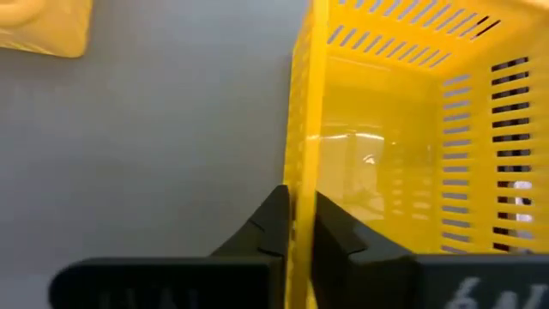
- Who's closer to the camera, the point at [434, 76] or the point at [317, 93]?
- The point at [317, 93].
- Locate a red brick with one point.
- Not found.
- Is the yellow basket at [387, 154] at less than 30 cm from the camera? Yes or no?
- Yes.
